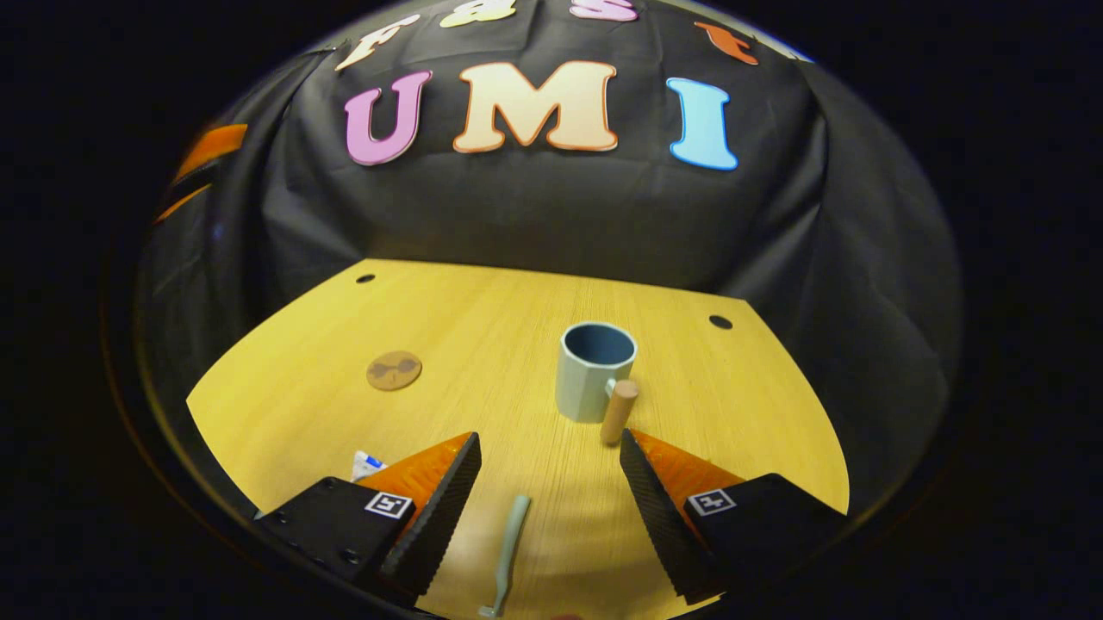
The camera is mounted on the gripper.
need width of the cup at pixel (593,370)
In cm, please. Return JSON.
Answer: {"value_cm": 7.0}
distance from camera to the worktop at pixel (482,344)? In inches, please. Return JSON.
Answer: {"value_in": 16.3}
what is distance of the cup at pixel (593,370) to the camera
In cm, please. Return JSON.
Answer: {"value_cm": 24.4}
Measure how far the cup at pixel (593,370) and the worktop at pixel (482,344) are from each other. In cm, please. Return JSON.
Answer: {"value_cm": 22.3}
